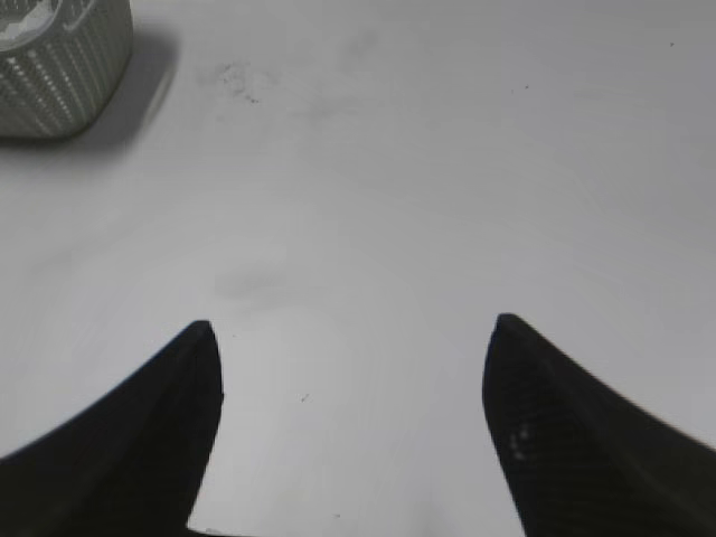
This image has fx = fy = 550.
### Depth reading at the point at <530, 382>? Answer in mm.
Its depth is about 95 mm.

### Depth reading at the point at <519, 479>? Answer in mm.
Its depth is about 104 mm.

### Depth reading at the point at <499, 331>? Answer in mm.
Its depth is about 110 mm.

### Depth reading at the point at <562, 497>? Answer in mm.
Its depth is about 84 mm.

